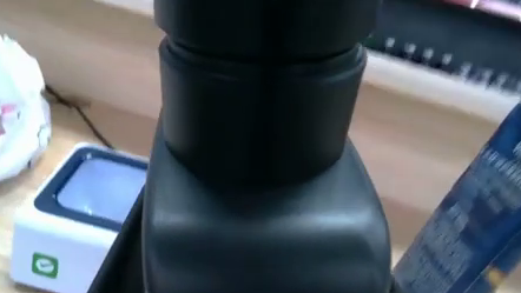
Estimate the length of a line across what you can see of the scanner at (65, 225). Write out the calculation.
True size ≈ 12.4 cm
Edge pixels: (33, 288), (105, 149)
Size in pixels = √((105 - 33)² + (288 - 149)²) = 157 px
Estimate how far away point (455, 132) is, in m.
0.48
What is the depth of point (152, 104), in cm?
59.5
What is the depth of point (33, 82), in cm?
42.1
